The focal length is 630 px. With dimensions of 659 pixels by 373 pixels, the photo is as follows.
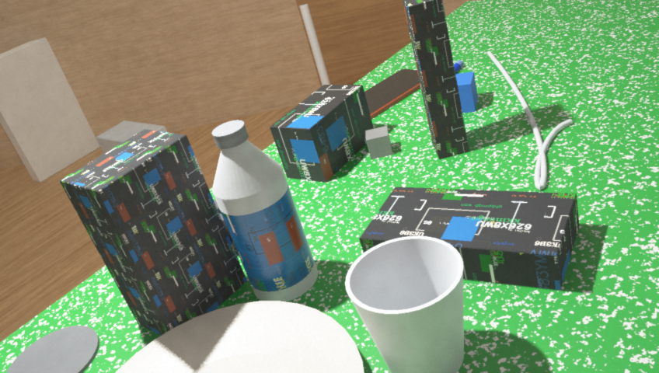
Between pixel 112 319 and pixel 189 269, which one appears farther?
pixel 112 319

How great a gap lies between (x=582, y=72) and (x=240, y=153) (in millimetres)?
551

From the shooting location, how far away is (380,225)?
620 millimetres

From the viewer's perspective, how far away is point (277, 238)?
587 millimetres

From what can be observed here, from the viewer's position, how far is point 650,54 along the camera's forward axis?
87.3 cm

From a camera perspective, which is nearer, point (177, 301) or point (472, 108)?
point (177, 301)

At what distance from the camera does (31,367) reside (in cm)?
63.0

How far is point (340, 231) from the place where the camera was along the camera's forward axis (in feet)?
2.29

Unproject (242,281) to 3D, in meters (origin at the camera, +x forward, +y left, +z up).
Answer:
(0.660, 0.091, -0.099)

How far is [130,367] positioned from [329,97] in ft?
1.40

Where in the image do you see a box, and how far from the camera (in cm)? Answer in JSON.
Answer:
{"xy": [322, 132], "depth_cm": 78.9}

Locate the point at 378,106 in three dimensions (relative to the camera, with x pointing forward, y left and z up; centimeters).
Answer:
(94.7, -7.4, 12.0)

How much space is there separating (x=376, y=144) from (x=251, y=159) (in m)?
0.28

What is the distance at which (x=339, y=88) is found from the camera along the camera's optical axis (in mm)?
855

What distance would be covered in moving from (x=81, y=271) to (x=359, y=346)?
232.1cm

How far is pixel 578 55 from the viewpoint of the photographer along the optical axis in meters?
0.93

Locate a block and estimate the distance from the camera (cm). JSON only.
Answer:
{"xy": [378, 142], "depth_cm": 81.3}

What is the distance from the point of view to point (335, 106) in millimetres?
805

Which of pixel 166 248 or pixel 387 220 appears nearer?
pixel 166 248
